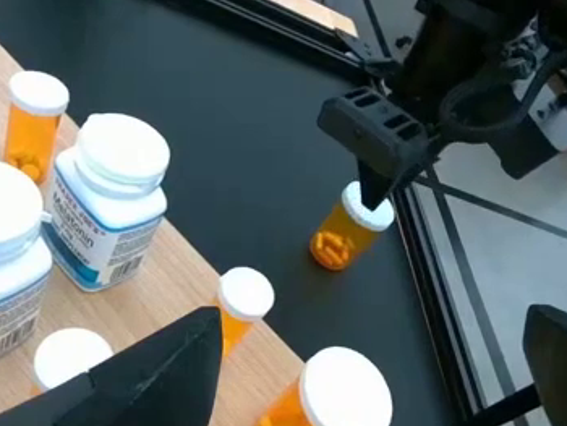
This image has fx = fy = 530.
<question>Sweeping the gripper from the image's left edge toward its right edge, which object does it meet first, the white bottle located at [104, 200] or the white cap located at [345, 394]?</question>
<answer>the white bottle</answer>
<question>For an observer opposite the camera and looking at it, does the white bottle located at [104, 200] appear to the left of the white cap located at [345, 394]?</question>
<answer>no</answer>
